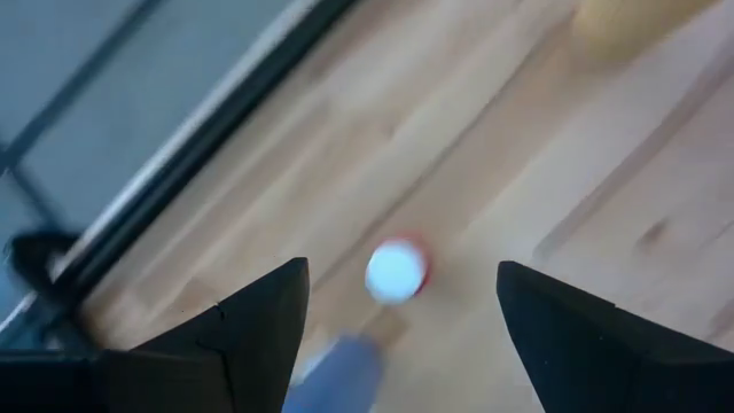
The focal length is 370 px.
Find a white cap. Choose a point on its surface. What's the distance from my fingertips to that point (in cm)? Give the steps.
Where the fingertips would meet: at (404, 275), depth: about 11.0 cm
White cap: at (396, 267), depth: about 17.9 cm
Forward = object depth - fingertip depth = 17.9 - 11.0 = 6.9 cm
Right of the fingertips: about 0.2 cm
Down from the fingertips: about 0.9 cm
Straight-line distance = sqrt(forward^2 + right^2 + down^2) = sqrt(6.9^2 + 0.2^2 + 0.9^2) = 7.0 cm
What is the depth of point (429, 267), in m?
0.274
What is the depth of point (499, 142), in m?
0.273
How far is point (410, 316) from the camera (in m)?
0.273
